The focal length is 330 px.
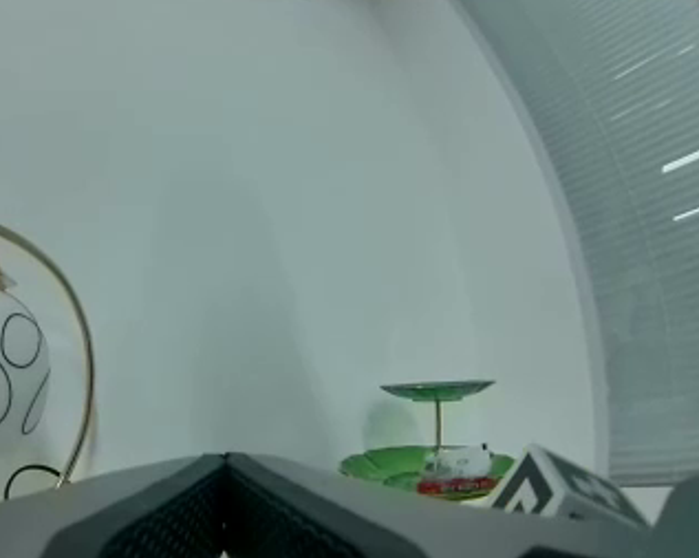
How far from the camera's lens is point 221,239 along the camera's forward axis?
447mm

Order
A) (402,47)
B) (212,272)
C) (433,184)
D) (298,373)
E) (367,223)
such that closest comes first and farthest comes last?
1. (212,272)
2. (298,373)
3. (367,223)
4. (433,184)
5. (402,47)

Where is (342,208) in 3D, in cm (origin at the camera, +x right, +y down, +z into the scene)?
(-1.0, -13.8, 66.5)

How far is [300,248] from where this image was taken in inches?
21.82

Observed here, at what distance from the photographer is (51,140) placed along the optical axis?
0.962ft

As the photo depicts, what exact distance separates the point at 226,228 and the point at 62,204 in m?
0.228

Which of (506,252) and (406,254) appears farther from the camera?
(506,252)

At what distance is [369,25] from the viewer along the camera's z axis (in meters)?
1.155

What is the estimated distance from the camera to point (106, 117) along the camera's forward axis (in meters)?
0.359

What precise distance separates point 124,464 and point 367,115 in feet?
2.987

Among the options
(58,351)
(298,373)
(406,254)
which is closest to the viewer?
(58,351)

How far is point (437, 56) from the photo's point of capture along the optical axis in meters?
1.093

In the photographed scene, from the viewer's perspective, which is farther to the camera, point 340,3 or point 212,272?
point 340,3

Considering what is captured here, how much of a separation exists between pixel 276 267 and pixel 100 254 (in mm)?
261

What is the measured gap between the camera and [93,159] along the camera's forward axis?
0.332 m

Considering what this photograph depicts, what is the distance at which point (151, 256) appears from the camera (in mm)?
362

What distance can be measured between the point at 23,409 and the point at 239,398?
0.296 meters

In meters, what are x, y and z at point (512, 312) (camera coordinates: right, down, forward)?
(0.419, 0.079, 0.879)

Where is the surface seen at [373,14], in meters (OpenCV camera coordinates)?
(0.177, -1.086, 1.250)

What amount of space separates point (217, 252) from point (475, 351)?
750 mm

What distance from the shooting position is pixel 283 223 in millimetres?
540

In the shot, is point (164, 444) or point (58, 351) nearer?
point (58, 351)

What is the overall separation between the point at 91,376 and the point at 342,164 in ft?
2.042
